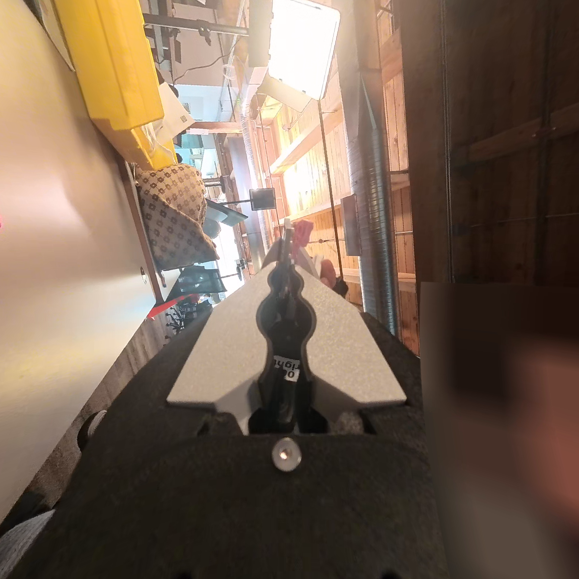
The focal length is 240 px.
**Question:** How long would a straight line from the spot at x=277, y=67 to the spot at x=333, y=121 be? (Unit: feet)
**Answer:** roughly 11.2 feet

**Question:** How far off is the spot at x=465, y=207 from whoever took this picture? (Unit: feet)
**Answer:** roughly 7.9 feet

**Question:** Give the depth of the spot at x=512, y=245 relative to the camera. (Unit: feet)
**Answer:** roughly 7.2 feet

**Question:** How far off is the spot at x=497, y=236 from whoever took this picture? (Unit: feet)
**Answer:** roughly 7.5 feet

**Question:** I'm checking: the spot at x=335, y=172 further than 8 feet from the camera?
**Answer:** yes

